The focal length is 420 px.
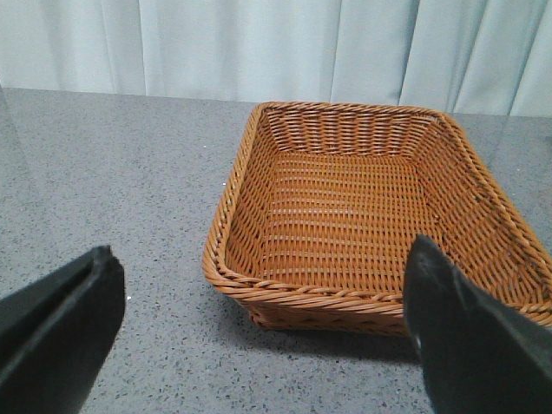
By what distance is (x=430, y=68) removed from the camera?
2.192ft

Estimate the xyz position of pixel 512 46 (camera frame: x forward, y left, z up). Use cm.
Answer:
(66.2, -37.1, 25.2)

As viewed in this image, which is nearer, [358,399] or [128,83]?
[358,399]

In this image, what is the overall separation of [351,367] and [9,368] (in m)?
0.269

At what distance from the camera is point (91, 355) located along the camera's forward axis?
8.8 centimetres

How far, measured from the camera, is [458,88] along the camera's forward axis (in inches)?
27.32

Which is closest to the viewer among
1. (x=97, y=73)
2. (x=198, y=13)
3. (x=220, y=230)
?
(x=220, y=230)

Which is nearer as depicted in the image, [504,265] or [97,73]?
[504,265]

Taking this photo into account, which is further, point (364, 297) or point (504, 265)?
point (504, 265)

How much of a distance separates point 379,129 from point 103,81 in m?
0.475

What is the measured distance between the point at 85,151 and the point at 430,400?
0.553 meters

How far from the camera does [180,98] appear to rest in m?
0.729

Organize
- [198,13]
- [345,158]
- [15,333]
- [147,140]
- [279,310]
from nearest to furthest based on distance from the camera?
[15,333], [279,310], [345,158], [147,140], [198,13]

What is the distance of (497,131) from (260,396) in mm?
571

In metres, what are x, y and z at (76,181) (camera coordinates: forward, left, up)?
(0.492, 0.229, 0.029)

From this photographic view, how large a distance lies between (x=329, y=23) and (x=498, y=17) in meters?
0.253

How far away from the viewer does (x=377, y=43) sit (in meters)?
0.656

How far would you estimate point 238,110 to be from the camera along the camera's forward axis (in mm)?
694

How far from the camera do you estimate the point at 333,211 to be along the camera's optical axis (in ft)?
1.449

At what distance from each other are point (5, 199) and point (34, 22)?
1.199 ft

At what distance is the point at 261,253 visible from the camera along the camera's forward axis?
0.380 metres

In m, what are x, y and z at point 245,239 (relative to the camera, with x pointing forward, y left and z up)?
(0.357, 0.026, -0.027)

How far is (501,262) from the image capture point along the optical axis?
338 mm
